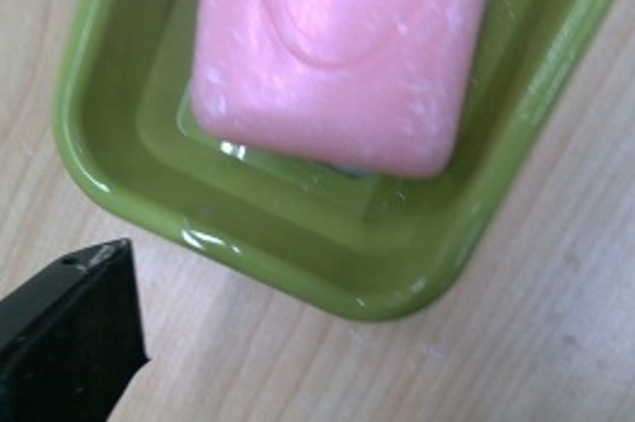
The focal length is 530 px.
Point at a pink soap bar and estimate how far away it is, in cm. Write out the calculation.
Position in the image: (335, 44)
Edges: (198, 46), (465, 70)
Size in the image = √((465 - 198)² + (70 - 46)²) = 268 px
Real size ≈ 4.8 cm
Depth = focal length · real size / size in the image = 530 · 4.8 / 268 = 9.5 cm
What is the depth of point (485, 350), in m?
0.152
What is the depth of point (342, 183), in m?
0.131
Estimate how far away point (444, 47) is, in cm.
9.0
